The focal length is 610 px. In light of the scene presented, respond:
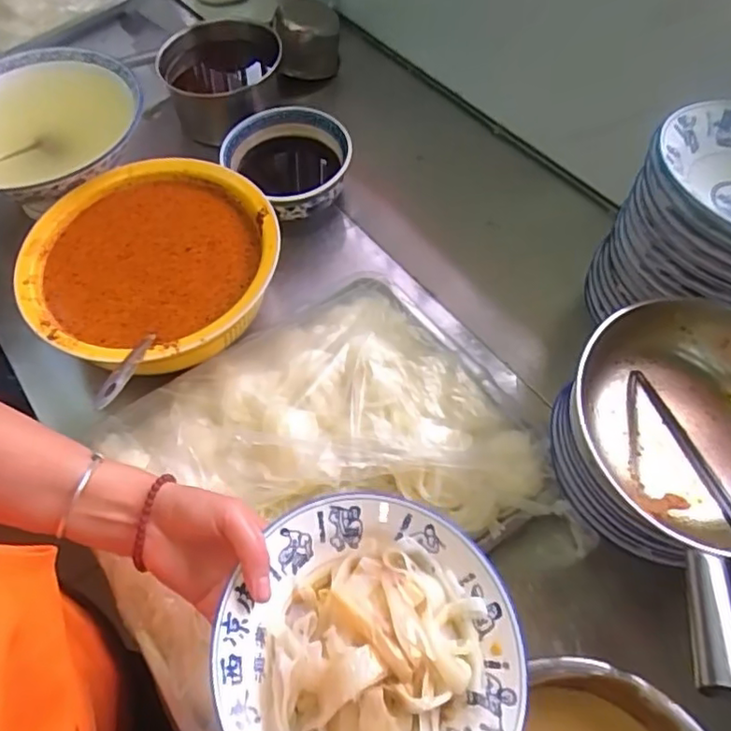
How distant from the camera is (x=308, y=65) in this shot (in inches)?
37.83

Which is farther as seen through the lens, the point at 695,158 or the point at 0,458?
the point at 695,158

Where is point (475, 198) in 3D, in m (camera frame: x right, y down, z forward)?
(0.161, -0.251, 0.919)

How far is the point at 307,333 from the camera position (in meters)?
0.697

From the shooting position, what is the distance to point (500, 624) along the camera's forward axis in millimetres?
430

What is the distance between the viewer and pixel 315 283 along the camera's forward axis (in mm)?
799

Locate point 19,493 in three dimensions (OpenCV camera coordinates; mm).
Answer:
(-246, 91, 413)

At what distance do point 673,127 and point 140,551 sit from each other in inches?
23.10

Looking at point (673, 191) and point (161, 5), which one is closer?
point (673, 191)

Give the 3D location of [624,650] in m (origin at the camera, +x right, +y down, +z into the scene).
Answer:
(0.229, 0.254, 0.598)

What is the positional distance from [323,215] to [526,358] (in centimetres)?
34.2

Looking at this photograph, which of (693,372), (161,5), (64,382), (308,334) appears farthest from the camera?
(161,5)

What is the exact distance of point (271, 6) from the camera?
1.047 m

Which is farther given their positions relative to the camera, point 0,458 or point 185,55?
point 185,55

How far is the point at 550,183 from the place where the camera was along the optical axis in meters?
0.891

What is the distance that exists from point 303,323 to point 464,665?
0.406 meters

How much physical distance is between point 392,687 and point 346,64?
973 millimetres

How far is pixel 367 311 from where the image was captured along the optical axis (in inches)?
27.92

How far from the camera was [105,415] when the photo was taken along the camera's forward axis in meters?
0.658

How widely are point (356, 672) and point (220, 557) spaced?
0.133 m

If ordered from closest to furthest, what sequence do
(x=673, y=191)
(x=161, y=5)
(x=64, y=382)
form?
(x=673, y=191) < (x=64, y=382) < (x=161, y=5)

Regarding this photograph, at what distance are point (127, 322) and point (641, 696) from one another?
0.587 m

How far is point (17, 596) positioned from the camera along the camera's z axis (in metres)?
0.269
